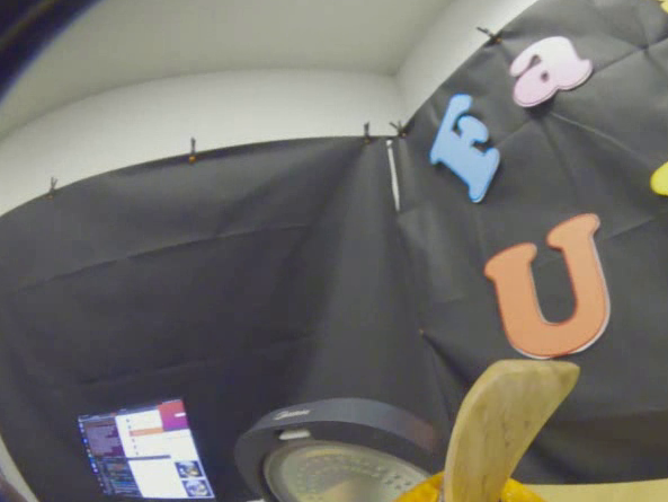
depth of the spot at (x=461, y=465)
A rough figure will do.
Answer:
81 millimetres
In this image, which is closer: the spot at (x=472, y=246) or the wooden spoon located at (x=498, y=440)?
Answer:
the wooden spoon located at (x=498, y=440)
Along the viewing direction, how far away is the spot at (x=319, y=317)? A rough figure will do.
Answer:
1153 millimetres
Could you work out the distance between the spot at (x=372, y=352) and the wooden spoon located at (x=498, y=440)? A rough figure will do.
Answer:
1044 millimetres
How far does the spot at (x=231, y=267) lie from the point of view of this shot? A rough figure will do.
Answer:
1291 millimetres
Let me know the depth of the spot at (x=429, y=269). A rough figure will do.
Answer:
1128 millimetres
